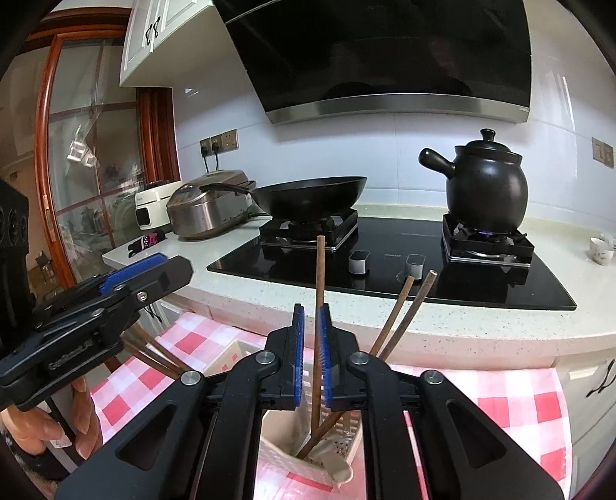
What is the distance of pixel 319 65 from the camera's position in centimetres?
54.1

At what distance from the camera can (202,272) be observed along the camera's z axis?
0.52 meters

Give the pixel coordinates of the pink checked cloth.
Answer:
(512, 404)

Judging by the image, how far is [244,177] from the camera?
0.87m

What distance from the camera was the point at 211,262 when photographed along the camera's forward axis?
1.886ft

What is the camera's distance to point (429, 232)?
599 mm

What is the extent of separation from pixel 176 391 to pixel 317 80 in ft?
2.58

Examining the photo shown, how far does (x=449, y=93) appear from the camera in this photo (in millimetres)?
475

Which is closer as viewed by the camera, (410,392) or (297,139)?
(410,392)

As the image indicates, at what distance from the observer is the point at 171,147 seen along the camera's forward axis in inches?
43.52

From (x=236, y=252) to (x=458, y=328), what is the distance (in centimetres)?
53.0

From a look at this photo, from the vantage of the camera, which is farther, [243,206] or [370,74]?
[243,206]

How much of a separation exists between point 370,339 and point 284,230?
0.37 metres

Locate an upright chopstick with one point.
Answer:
[318, 304]

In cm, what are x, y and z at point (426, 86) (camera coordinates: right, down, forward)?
(33.4, -47.9, 49.0)

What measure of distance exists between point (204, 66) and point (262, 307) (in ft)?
4.05

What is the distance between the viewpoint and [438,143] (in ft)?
2.13

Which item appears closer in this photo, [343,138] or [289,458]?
[289,458]

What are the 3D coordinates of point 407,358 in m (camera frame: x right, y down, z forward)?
(0.150, 0.158, 0.316)
